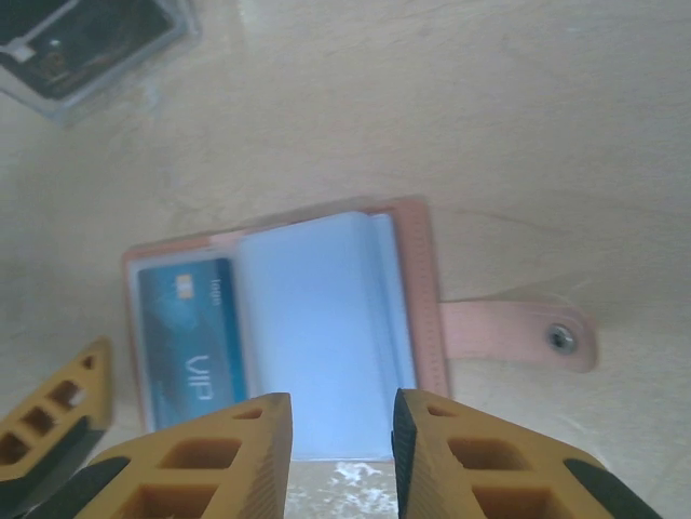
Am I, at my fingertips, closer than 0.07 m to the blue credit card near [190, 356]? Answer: no
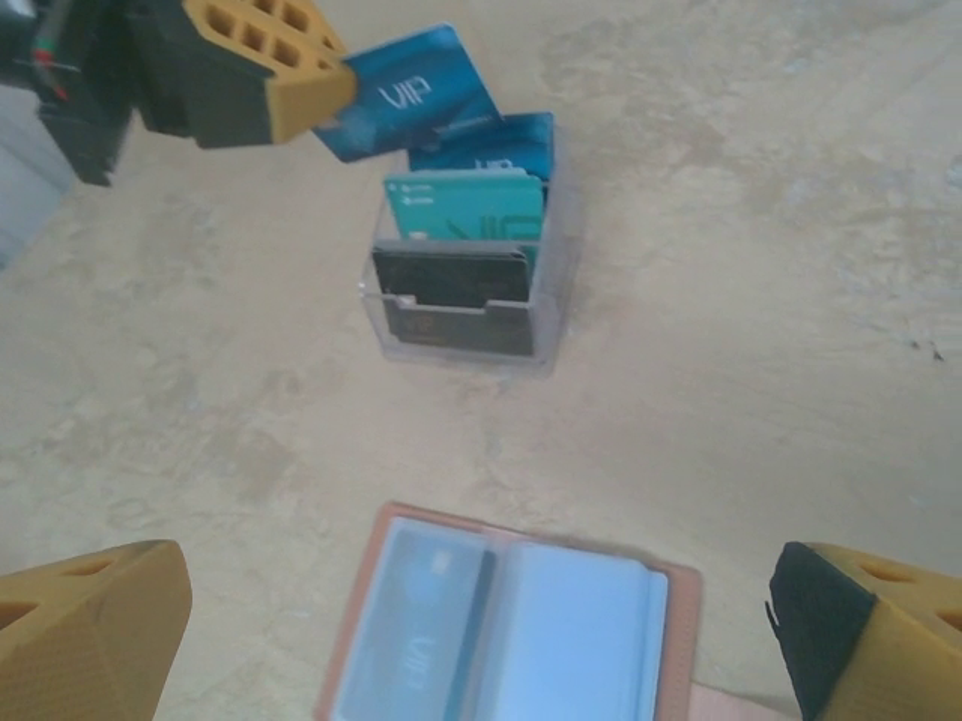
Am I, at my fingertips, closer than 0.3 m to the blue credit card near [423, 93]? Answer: yes
